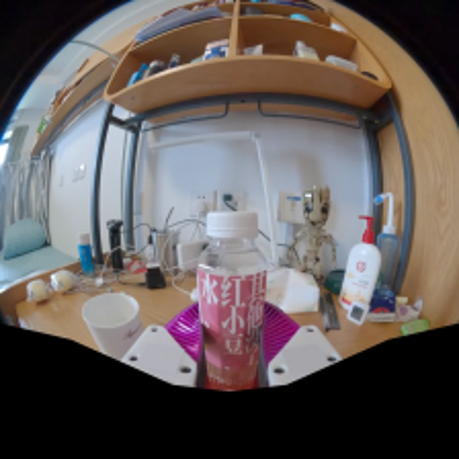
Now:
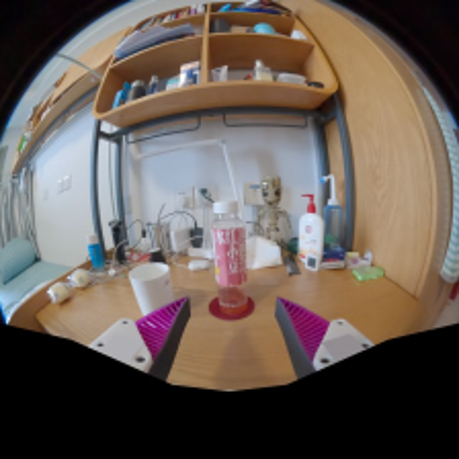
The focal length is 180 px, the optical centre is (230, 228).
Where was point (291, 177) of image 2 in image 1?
[339, 191]
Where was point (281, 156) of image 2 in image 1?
[328, 163]
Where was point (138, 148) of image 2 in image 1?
[155, 138]
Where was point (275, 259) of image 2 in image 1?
[311, 304]
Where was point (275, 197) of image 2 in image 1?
[321, 216]
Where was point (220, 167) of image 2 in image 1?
[251, 168]
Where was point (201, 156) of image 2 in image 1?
[229, 153]
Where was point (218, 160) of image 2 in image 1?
[249, 160]
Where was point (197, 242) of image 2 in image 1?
hidden
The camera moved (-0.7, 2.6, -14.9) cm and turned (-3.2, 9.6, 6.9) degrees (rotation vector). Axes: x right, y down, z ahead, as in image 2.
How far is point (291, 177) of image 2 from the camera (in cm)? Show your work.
Match in image 1: (339, 191)
Lens distortion: too large to triangulate
Depth by eye ≈ 64.9 cm
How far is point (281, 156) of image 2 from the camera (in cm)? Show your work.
Match in image 1: (328, 163)
Lens distortion: too large to triangulate
Depth by eye ≈ 63.6 cm
